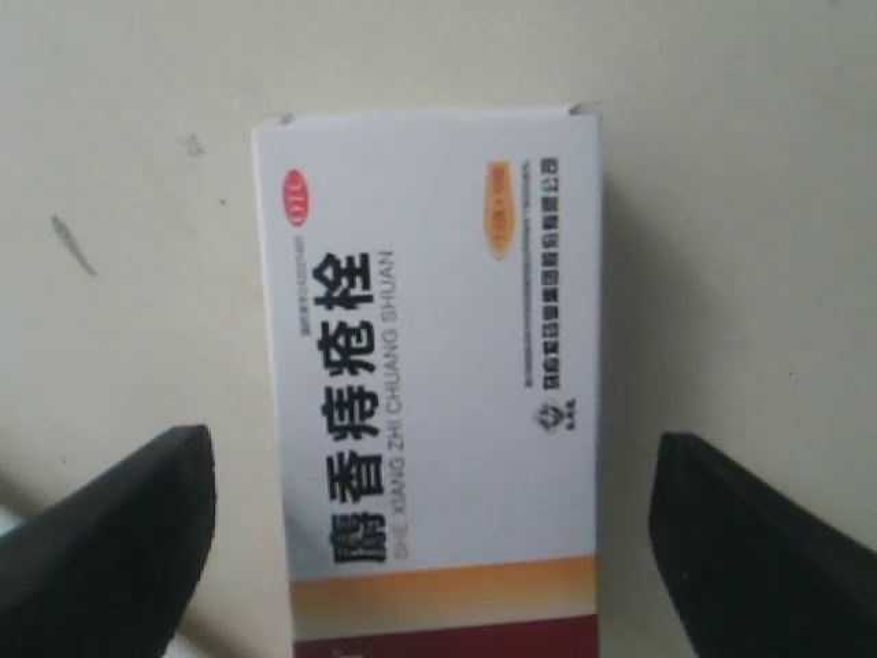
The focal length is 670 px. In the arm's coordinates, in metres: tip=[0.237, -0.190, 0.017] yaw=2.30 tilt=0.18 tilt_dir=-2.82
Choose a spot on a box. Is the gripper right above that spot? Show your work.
Box: pixel (432, 344)
Spot straight below the gripper: (445, 476)
Gap right in the picture ≈ -0.003 m
Gap up in the picture ≈ 0.024 m
Picture right, in the arm's axes = (cos(yaw), sin(yaw)) = (cos(2.30), sin(2.30)) = (-0.666, 0.746)
Picture up, in the arm's axes = (-sin(yaw), cos(yaw)) = (-0.746, -0.666)
Move = gap right × picture right + gap up × picture up = -0.003 × (-0.666, 0.746) + 0.024 × (-0.746, -0.666) = (-0.016, -0.018) m
Goal = tip + move = (0.237, -0.190) + (-0.016, -0.018) = (0.221, -0.208) m
Distance to move = √((-0.016)² + (-0.018)²) = 0.024 m
Lined up (within 0.02 m)? 0.024 ≥ 0.02, so no
